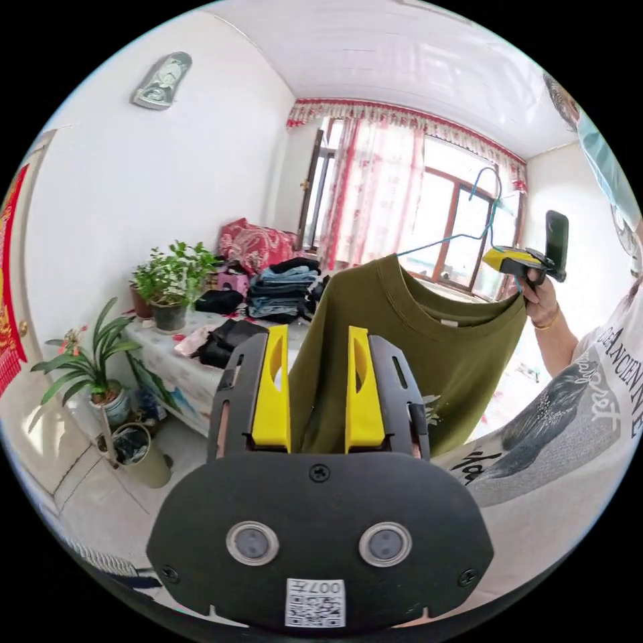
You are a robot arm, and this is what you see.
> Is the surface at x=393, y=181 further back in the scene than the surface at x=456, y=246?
no
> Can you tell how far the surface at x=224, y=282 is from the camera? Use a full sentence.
Relative to the camera, the surface at x=224, y=282 sits at a depth of 1.38m.
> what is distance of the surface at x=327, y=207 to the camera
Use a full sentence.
From the viewpoint of this photo, the surface at x=327, y=207 is 2.00m away.
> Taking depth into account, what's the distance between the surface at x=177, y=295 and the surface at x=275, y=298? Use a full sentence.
The straight-line distance between the surface at x=177, y=295 and the surface at x=275, y=298 is 0.58m.
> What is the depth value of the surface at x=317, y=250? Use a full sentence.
Relative to the camera, the surface at x=317, y=250 sits at a depth of 2.25m.
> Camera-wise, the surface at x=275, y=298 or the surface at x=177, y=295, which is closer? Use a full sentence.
Comparing how far the surface at x=275, y=298 and the surface at x=177, y=295 are from the camera, the nearer is the surface at x=177, y=295.
